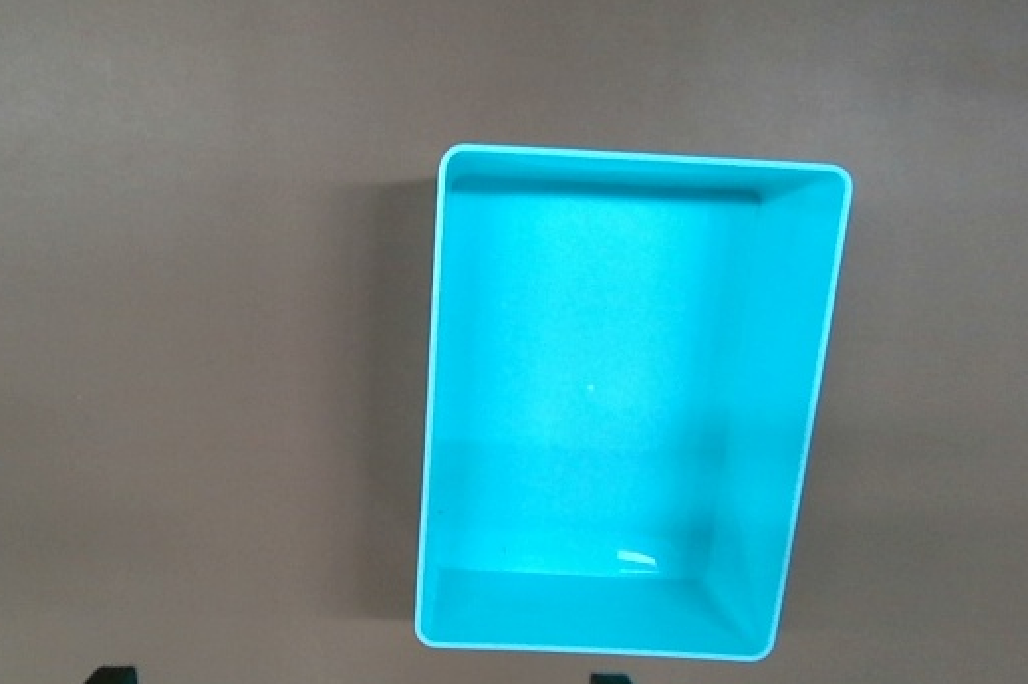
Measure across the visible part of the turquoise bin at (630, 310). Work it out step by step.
True size ≈ 26.2 cm
Edges: (428, 394), (813, 414)
Size in the image = √((813 − 428)² + (414 − 394)²) = 386 px
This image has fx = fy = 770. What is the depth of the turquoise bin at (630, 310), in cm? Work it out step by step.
Depth = focal length × true size ÷ size in the image = 770 × 26.2 ÷ 386 = 52.3 cm
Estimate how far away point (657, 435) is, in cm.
58.8
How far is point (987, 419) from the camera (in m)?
0.584
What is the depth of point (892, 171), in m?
0.546
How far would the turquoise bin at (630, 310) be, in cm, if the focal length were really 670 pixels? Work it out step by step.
Depth = focal length × true size ÷ size in the image = 670 × 26.2 ÷ 386 = 45.5 cm
